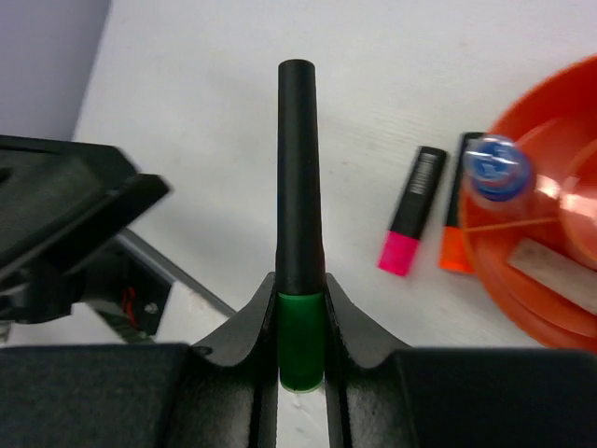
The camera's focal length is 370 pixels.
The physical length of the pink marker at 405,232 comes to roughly 0.103 metres.
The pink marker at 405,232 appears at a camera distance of 0.289 metres.
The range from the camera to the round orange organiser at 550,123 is 0.196 metres.
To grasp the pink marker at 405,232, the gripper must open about 0.023 metres.
